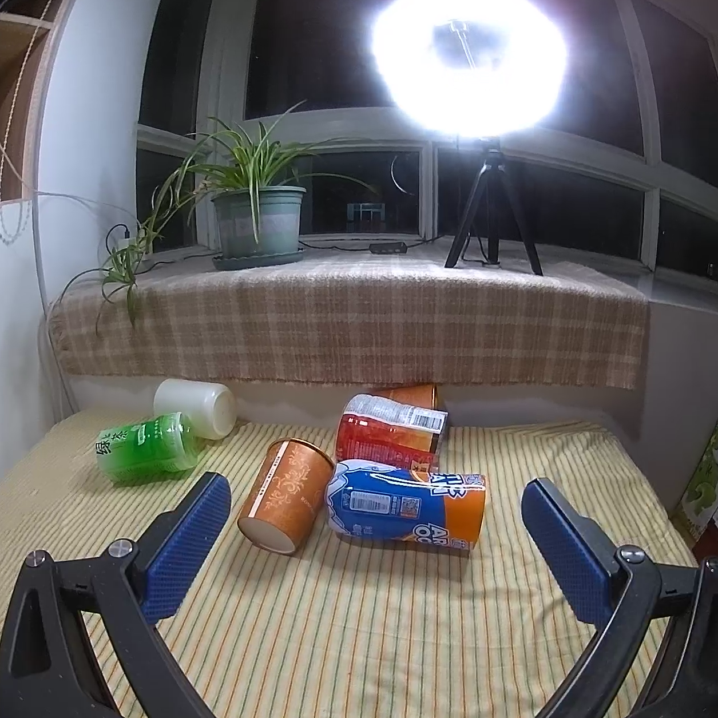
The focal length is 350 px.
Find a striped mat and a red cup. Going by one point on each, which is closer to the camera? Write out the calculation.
Striped mat: at (370, 603), depth ≈ 22.2 cm
Red cup: at (390, 435), depth ≈ 31.4 cm
Compare the depths: 22.2 < 31.4
Answer: striped mat
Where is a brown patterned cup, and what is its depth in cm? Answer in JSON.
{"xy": [287, 495], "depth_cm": 26.0}
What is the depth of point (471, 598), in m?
0.220
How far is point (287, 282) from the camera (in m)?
0.386
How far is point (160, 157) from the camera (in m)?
0.714
